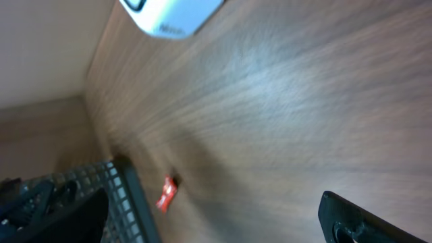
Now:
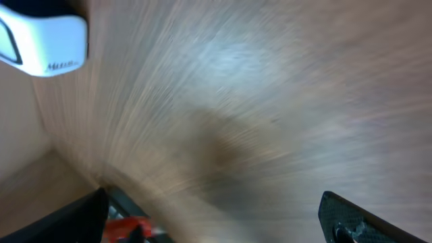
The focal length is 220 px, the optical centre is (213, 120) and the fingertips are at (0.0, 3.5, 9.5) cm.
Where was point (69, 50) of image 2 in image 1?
[187, 20]
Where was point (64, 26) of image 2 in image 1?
out of view
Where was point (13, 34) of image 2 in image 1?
out of view
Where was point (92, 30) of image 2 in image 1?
[223, 10]
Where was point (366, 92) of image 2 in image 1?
out of view
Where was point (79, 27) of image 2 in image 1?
[215, 2]
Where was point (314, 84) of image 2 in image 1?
out of view
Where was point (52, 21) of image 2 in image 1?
out of view
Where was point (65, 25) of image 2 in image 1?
out of view
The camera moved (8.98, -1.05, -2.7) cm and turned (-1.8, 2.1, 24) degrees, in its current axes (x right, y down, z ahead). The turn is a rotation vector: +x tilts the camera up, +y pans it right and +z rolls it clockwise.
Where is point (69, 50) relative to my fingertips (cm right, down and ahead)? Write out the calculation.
In image 1: (187, 20)
Lens distortion: small
Without the rotation = (187, 20) rotated by (1.8, -2.1, -24) degrees = (138, 32)
Disparity in x = 138 − 69 = 69 px
Pixels from centre = 138 − 213 = -75 px
Depth = (focal length × move right − pixels from centre × move ahead) / disparity = (220 × 8.98 − (-75) × (-2.7)) / 69 = (1975.6 − 202.5) / 69 = 1773.1 / 69 = 25.7 cm
Right of the camera ≈ -17.0 cm
Down from the camera ≈ -8.3 cm
Offset = (right, down, depth) − fingertips = (-17.0, -8.3, 25.7) − (0.0, 3.5, 9.5) = (-17.0, -11.8, 16.2) cm
Would closing now pinch that exact spot? no
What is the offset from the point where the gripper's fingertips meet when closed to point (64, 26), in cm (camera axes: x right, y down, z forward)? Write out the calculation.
In image 1: out of view, so can't triangulate
Estimated depth ≈ 21.8 cm
Right of the camera ≈ -15.0 cm
Down from the camera ≈ -9.5 cm
Offset = (right, down, depth) − fingertips = (-15.0, -9.5, 21.8) − (0.0, 3.5, 9.5) = (-15.0, -13.0, 12.3) cm
Would closing now pinch that exact spot? no
